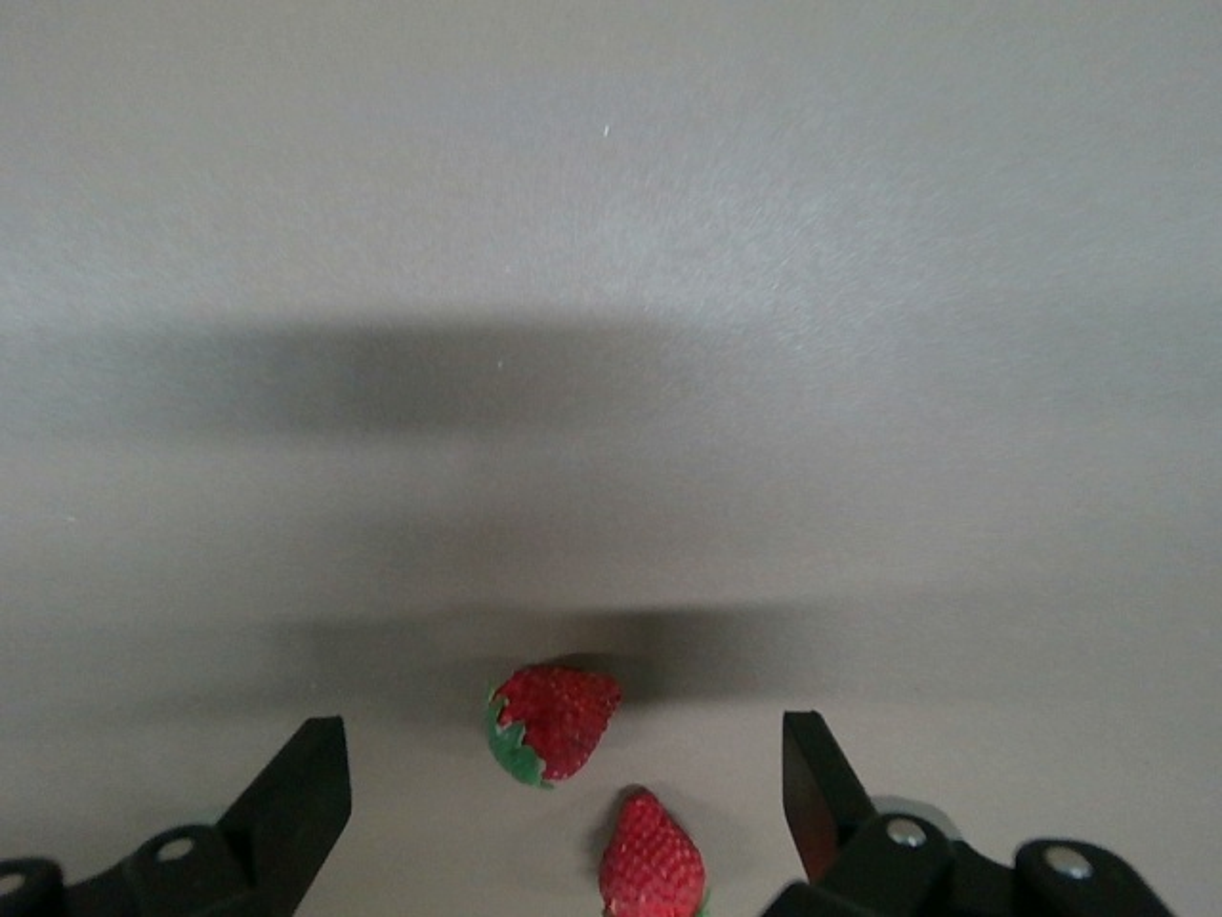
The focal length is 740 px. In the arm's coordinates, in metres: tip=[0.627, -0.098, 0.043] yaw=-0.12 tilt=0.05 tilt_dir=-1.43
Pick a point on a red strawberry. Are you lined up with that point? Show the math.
Red strawberry: at (548, 715)
Where the gripper would land: (574, 637)
Gap right in the image ≈ -0.006 m
Gap up in the image ≈ -0.015 m
Image right, in the arm's axes = (cos(yaw), sin(yaw)) = (cos(-0.12), sin(-0.12)) = (0.993, -0.120)
Image up, in the arm's axes = (-sin(yaw), cos(yaw)) = (0.120, 0.993)
Move = gap right · image right + gap up · image up = -0.006 · (0.993, -0.120) + (-0.015) · (0.120, 0.993) = (-0.008, -0.014) m
Goal = tip + move = (0.627, -0.098) + (-0.008, -0.014) = (0.619, -0.112) m
Distance to move = √((-0.008)² + (-0.014)²) = 0.016 m
Lined up (within 0.02 m)? 0.016 < 0.02, so yes
